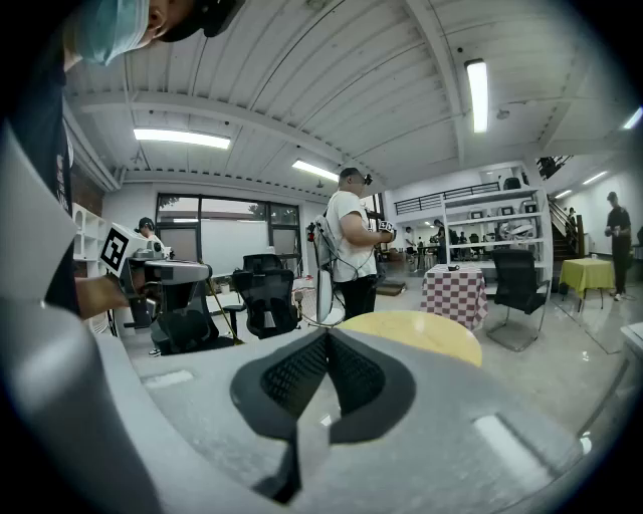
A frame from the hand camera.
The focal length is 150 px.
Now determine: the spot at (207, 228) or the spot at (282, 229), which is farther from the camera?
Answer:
The spot at (282, 229), I'd say.
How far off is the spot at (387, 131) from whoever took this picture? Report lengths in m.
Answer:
Close to 2.09 m.
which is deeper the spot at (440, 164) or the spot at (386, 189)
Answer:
The spot at (386, 189) sits farther back.
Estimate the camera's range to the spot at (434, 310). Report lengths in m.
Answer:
Approximately 1.54 m.
